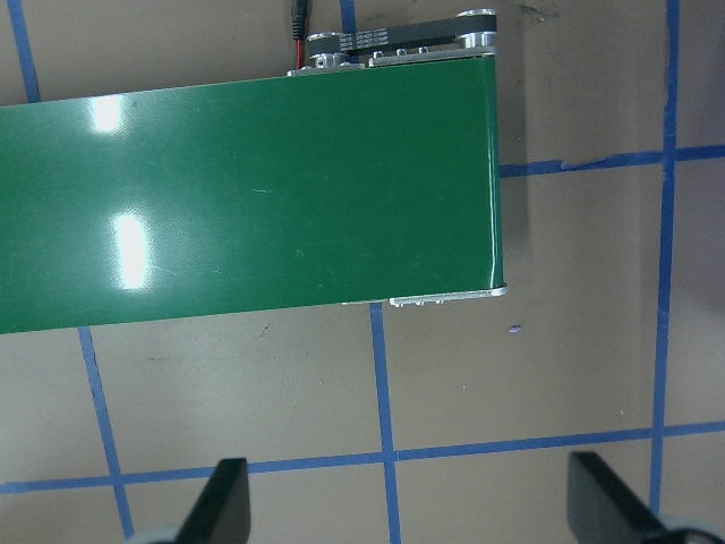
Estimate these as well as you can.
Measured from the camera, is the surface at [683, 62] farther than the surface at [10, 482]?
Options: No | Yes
No
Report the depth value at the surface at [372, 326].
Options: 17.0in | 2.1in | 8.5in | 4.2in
17.0in
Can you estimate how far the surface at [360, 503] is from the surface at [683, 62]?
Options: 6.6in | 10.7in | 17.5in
17.5in
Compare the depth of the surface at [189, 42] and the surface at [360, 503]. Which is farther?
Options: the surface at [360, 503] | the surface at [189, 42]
the surface at [360, 503]
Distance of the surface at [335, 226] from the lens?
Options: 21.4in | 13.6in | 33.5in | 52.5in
13.6in
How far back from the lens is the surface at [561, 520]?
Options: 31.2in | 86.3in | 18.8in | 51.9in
18.8in
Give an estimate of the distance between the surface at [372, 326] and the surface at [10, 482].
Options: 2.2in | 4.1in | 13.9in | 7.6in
13.9in
